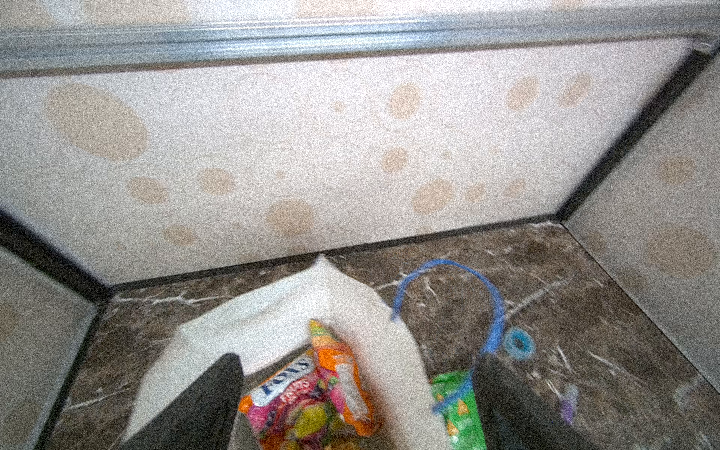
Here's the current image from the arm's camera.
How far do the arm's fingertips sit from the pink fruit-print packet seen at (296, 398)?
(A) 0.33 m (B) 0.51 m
(A) 0.33 m
